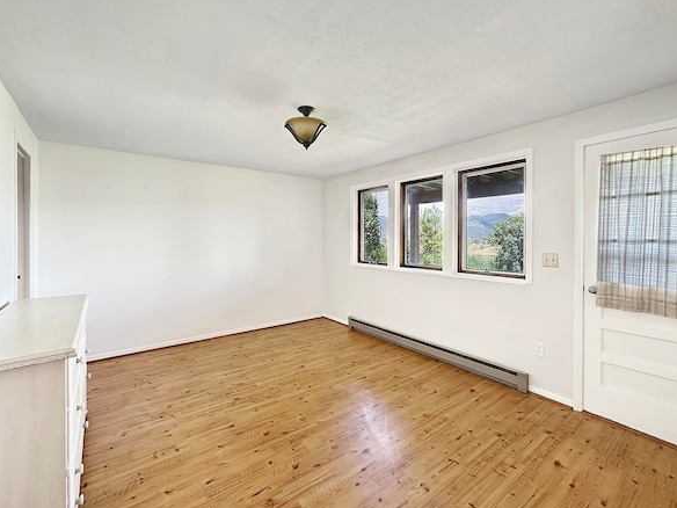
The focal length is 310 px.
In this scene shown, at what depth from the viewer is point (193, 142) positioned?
3.31 metres

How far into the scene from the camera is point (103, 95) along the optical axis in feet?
7.31

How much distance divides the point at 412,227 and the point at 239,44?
3.05 m

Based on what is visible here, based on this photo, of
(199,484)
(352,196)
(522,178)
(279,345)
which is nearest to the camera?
(199,484)

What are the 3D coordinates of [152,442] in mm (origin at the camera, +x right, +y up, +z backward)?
(-1289, -1301, -2135)

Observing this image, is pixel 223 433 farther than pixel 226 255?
No

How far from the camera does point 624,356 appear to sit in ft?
7.96

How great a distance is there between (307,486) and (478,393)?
1.80m

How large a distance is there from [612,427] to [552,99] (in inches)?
97.5

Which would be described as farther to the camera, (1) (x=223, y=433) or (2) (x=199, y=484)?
(1) (x=223, y=433)

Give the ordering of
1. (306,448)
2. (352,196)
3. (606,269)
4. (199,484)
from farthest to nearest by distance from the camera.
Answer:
(352,196), (606,269), (306,448), (199,484)

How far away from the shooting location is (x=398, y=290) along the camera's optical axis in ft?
13.9

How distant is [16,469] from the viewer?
115 cm

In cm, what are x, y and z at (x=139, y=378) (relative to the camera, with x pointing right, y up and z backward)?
(-200, -125, -310)

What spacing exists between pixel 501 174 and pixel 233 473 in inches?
133

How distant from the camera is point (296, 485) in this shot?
1.78 m

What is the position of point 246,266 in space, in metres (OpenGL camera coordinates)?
(-1.39, -0.18, -4.69)

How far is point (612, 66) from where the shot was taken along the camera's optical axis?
6.40ft

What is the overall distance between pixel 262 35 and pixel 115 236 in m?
3.18

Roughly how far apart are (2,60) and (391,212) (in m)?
3.73

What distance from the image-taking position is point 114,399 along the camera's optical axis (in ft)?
8.82

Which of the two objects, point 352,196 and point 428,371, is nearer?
point 428,371

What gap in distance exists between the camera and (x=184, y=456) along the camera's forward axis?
201 centimetres
